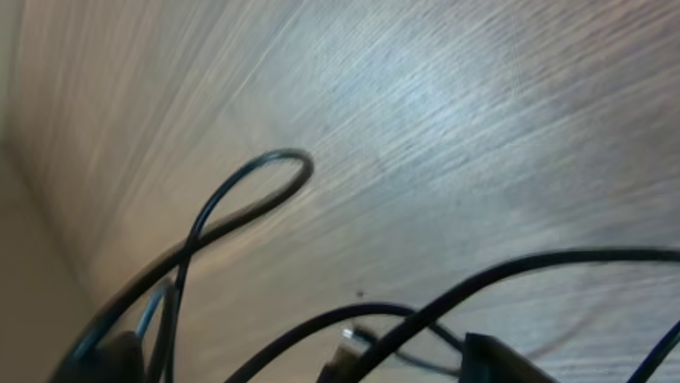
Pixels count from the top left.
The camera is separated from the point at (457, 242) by 27.6 centimeters.
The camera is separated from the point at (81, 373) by 7.2 centimeters.
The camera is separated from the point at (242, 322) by 47.9 centimeters.
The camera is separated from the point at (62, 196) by 71.7 centimeters.
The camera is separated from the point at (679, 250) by 20.6 centimeters.
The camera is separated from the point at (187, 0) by 34.9 centimeters.
